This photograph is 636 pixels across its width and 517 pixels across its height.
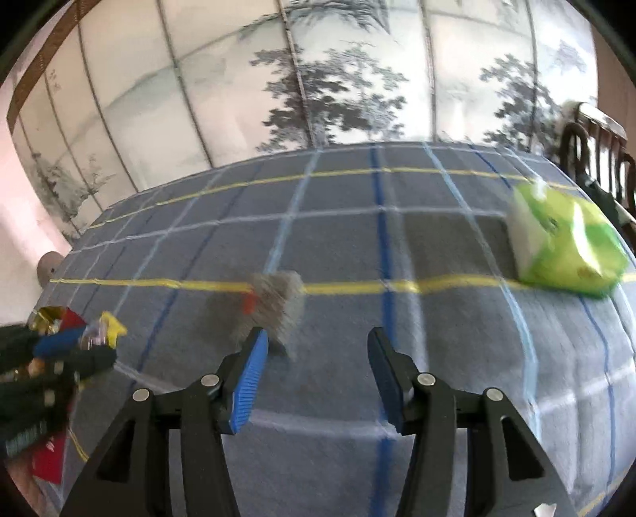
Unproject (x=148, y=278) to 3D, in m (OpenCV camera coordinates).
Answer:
(-0.185, 0.008, 0.221)

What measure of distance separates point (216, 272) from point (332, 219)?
0.117 metres

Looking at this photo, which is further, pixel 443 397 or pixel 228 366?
pixel 228 366

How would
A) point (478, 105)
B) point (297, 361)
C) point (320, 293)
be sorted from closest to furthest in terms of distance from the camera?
1. point (297, 361)
2. point (320, 293)
3. point (478, 105)

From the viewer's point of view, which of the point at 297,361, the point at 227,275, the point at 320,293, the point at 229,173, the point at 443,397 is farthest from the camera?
the point at 229,173

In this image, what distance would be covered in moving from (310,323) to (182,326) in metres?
0.102

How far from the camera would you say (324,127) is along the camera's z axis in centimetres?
79.5

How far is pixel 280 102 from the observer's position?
0.733 m

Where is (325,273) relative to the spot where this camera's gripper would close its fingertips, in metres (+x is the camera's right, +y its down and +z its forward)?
(0.005, -0.034, 0.049)

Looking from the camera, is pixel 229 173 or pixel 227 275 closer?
pixel 227 275

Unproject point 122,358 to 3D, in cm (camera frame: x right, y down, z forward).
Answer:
(-16.5, 7.5, 14.9)

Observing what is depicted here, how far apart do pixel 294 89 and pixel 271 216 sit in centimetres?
73.3

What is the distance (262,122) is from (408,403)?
98.6 cm

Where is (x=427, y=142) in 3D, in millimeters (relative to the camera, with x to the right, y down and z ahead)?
(198, -229, 362)

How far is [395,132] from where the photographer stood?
2.621 ft

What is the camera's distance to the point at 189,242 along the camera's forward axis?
0.822 ft

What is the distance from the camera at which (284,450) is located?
9.7cm

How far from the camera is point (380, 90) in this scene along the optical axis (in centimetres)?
68.1

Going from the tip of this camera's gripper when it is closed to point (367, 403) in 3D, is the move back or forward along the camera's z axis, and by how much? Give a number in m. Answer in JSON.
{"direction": "back", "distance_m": 0.021}

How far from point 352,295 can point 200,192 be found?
0.333m

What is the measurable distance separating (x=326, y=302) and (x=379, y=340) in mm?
66

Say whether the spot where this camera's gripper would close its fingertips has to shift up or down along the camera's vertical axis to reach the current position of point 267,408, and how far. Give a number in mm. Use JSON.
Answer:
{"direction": "down", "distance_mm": 38}

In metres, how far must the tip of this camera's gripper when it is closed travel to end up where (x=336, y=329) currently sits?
0.018

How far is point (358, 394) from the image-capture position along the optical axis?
113 mm

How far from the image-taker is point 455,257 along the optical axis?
16.6 centimetres

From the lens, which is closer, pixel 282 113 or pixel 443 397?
pixel 443 397

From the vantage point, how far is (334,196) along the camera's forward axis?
0.259m
